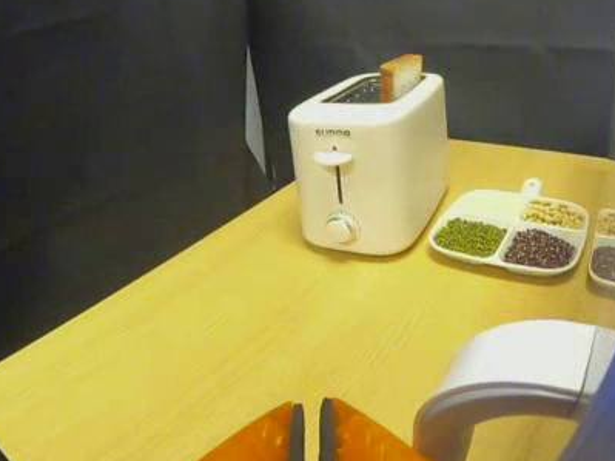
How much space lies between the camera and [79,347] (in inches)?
16.74

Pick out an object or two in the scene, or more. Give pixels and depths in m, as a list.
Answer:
- wooden desk [239, 329]: 0.439 m
- toaster [369, 167]: 0.456 m

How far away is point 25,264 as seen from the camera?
724 millimetres

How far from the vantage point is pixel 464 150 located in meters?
0.738

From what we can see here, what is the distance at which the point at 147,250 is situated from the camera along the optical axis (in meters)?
0.908

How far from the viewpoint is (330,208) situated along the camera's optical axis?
49.4cm

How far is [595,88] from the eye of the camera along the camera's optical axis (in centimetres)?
67.4

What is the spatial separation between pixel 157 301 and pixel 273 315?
124 mm

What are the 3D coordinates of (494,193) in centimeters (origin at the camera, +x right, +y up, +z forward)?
(22.5, 5.0, 58.0)

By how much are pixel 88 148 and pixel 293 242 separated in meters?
0.429

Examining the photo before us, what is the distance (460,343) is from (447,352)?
0.015m

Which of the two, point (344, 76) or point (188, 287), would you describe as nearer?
point (188, 287)

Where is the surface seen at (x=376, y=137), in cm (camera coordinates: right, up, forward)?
(6.2, 9.4, 43.9)

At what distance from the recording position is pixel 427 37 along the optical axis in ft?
2.591

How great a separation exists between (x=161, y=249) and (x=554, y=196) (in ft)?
2.268

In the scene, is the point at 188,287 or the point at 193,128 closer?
the point at 188,287

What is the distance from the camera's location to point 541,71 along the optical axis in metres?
0.711

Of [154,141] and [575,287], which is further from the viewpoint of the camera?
[154,141]
